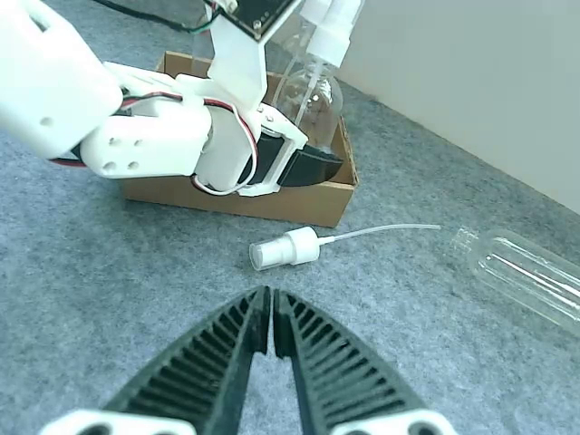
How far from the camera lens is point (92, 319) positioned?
0.210 metres

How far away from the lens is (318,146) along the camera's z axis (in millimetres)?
283

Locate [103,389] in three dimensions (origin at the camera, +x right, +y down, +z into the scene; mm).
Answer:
(-90, 78, 187)

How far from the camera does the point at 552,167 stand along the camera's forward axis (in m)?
0.403

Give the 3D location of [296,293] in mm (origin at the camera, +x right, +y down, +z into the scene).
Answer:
(-2, 46, 252)

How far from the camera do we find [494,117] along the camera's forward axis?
0.418 metres

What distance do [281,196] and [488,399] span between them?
0.173 metres

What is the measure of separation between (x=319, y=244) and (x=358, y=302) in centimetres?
5.1

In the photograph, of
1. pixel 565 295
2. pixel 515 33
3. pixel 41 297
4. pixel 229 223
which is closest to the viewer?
pixel 41 297

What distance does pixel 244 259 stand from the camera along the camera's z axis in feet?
0.861

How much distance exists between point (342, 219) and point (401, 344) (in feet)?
0.349

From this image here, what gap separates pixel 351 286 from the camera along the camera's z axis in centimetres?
26.6

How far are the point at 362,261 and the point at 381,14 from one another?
300mm

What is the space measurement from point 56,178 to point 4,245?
0.062m

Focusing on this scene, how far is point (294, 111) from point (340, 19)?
0.062 meters

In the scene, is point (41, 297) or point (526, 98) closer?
point (41, 297)

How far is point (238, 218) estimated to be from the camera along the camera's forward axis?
0.288 meters

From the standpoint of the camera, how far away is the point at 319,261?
0.276 metres

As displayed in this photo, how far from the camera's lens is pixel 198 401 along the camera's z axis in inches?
3.25

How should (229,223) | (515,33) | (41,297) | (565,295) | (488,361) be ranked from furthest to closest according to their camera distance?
1. (515,33)
2. (565,295)
3. (229,223)
4. (488,361)
5. (41,297)

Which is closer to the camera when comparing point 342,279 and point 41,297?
point 41,297

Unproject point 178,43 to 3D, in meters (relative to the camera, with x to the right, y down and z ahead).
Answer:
(-0.142, -0.206, 0.480)
